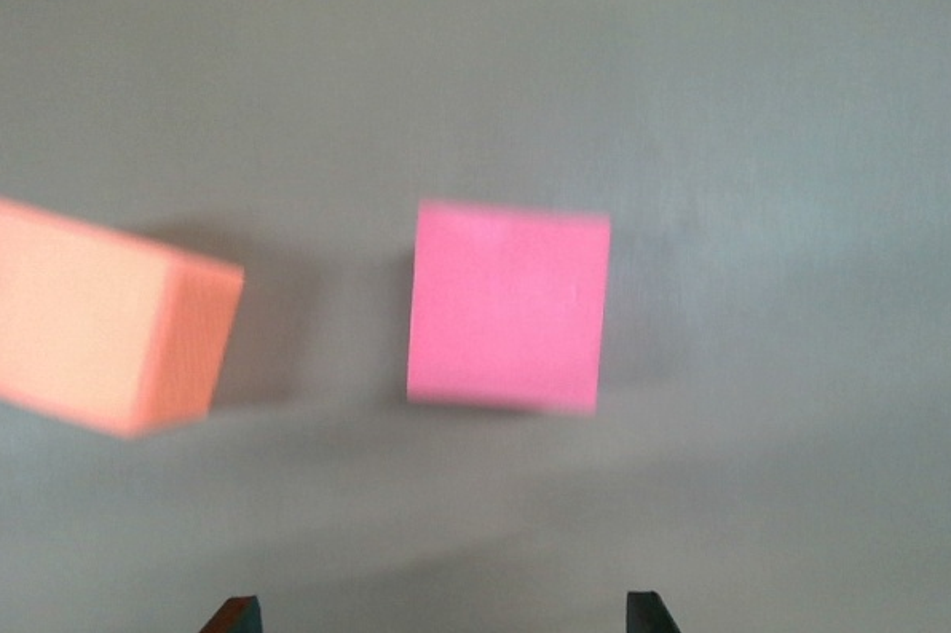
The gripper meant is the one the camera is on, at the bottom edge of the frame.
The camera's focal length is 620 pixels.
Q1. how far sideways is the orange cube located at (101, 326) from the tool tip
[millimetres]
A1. 110 to the left

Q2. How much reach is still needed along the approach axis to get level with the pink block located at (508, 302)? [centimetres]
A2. 3.7

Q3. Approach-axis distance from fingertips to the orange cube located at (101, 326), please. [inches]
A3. 1.5

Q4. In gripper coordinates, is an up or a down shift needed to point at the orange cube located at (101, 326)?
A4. up

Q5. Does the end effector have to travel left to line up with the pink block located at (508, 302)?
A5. no

